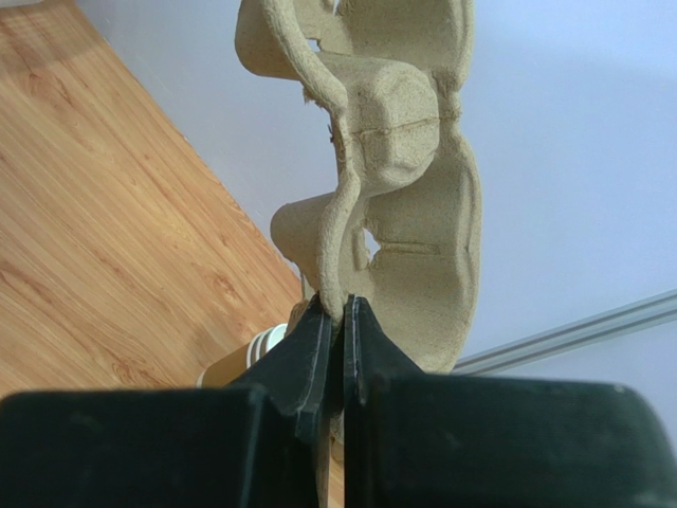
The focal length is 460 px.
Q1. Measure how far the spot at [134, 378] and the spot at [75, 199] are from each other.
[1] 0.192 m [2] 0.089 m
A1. 1

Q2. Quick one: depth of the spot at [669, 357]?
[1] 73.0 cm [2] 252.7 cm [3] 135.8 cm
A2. 1

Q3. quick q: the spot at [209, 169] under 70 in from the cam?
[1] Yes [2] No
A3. 1

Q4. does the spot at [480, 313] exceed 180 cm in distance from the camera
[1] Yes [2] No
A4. 2

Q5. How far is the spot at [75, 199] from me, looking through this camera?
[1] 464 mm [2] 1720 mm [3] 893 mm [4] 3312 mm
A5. 1

